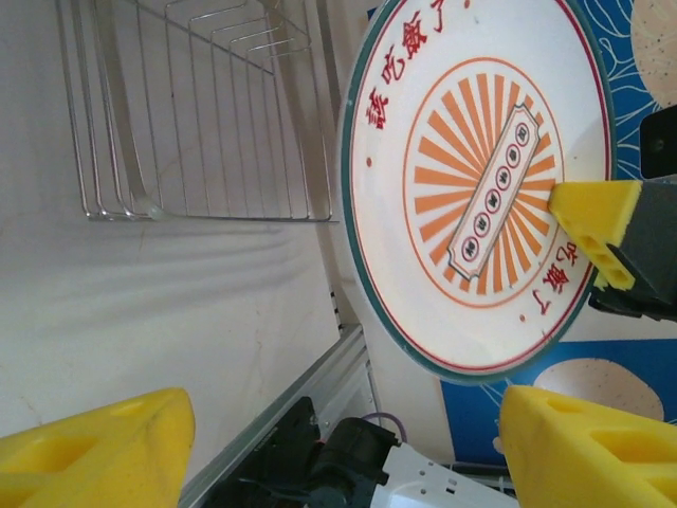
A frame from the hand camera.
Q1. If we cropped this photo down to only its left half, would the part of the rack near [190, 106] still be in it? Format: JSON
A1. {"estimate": "yes"}

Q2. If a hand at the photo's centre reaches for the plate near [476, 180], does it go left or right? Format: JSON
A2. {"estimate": "right"}

